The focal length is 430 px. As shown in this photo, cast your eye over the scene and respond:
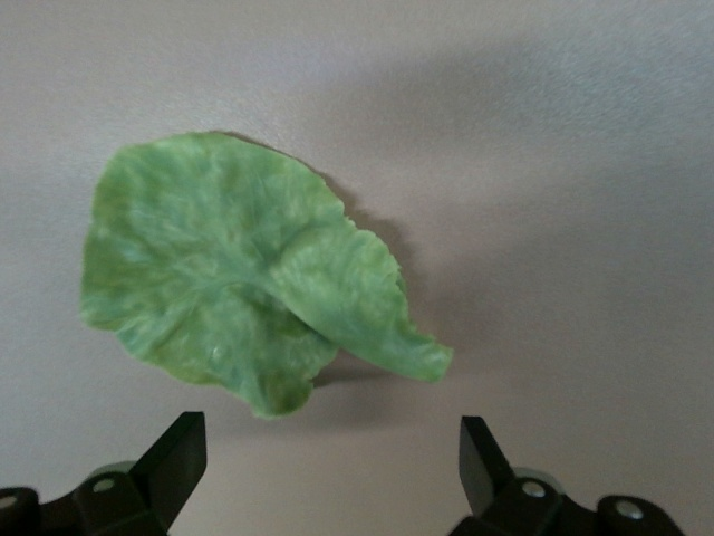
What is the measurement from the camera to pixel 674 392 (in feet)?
0.605

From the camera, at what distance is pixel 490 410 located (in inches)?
7.48

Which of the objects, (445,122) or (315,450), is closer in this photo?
(445,122)

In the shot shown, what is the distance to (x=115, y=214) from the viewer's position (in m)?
0.164

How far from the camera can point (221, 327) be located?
0.180 m

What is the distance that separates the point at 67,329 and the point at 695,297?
26.3 centimetres

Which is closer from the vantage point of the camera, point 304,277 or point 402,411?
point 304,277

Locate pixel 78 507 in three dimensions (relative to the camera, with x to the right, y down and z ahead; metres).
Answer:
(-0.064, 0.053, 0.097)

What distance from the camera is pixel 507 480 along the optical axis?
11.3cm

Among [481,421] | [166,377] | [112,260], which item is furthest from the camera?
[166,377]

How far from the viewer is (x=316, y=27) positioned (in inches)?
5.85

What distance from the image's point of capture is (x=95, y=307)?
0.166 meters

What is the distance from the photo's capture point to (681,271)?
0.554ft

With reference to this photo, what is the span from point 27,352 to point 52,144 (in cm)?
9.3

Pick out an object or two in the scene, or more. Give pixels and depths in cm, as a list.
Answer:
- crinkly soft green lettuce leaf [247,270]: 16.8 cm

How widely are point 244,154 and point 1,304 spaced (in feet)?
0.421

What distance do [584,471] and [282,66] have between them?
0.705 feet

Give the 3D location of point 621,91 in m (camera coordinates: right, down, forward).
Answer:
(0.092, -0.064, 0.151)
